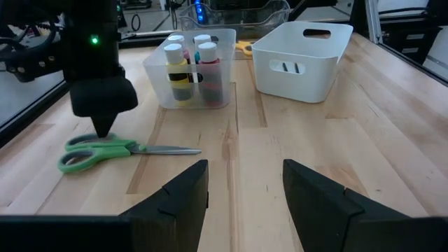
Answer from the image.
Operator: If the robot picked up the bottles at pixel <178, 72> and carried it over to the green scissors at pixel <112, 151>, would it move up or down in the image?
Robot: down
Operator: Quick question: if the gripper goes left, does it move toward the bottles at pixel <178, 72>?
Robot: yep
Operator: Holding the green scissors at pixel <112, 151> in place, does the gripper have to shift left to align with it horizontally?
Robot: yep
